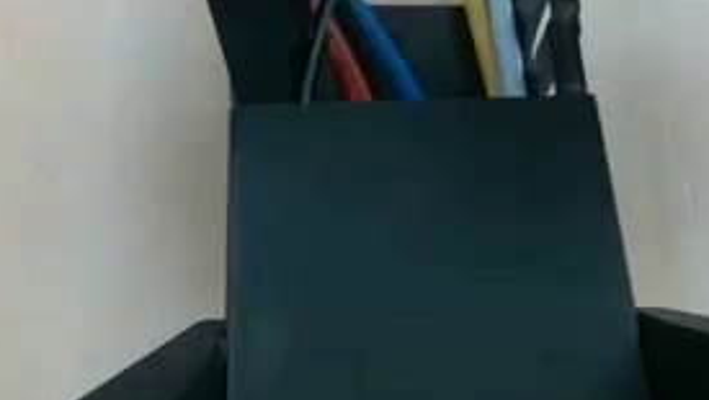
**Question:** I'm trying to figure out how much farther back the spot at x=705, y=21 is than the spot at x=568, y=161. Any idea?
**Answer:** 3.3 inches

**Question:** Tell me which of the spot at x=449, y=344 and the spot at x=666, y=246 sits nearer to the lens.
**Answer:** The spot at x=449, y=344

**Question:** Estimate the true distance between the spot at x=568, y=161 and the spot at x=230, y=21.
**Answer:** 1.9 inches

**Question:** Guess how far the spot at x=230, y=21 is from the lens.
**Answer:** 4.4 inches

